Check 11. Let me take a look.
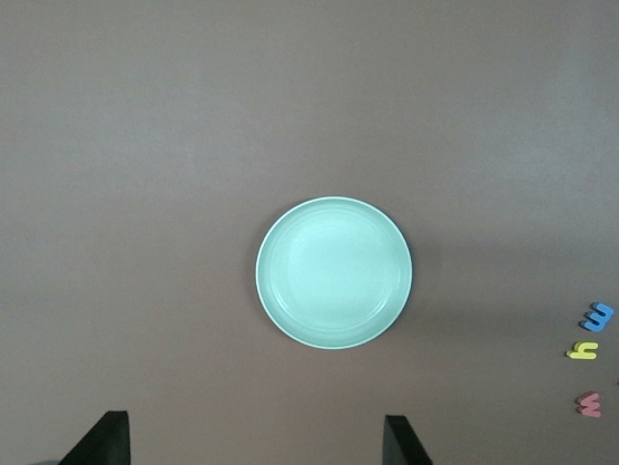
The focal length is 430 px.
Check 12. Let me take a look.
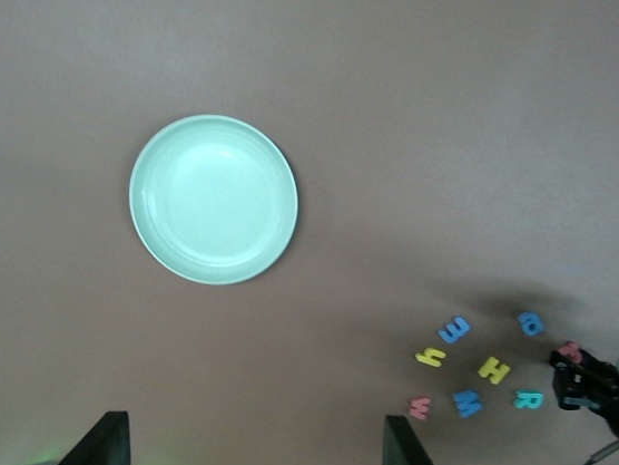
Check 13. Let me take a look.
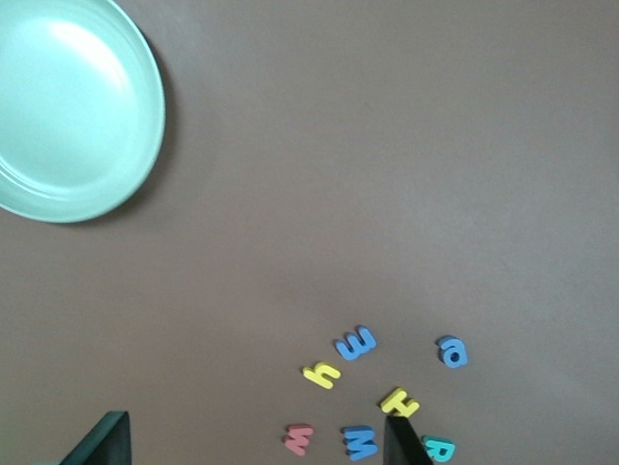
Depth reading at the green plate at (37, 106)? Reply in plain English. The green plate at (37, 106) is at a depth of 377 millimetres.
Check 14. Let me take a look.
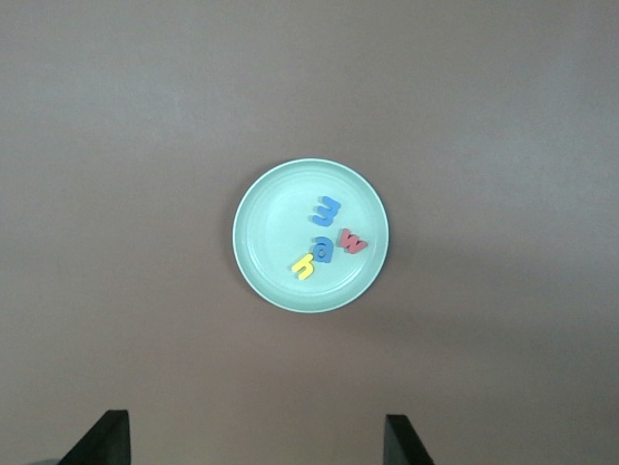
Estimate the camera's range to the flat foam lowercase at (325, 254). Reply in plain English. Measured from the camera, the flat foam lowercase at (325, 254) is 574 millimetres away.
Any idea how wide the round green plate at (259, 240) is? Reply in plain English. The round green plate at (259, 240) measures 200 millimetres across.
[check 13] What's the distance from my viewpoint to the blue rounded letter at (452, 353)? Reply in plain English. The camera depth at the blue rounded letter at (452, 353) is 455 millimetres.
